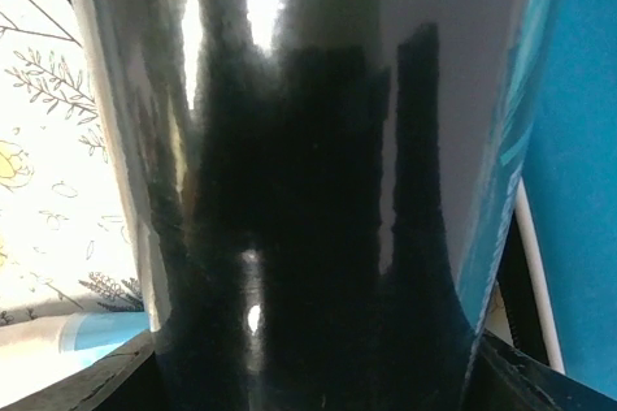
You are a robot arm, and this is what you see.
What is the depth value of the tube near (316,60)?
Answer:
Approx. 0.065 m
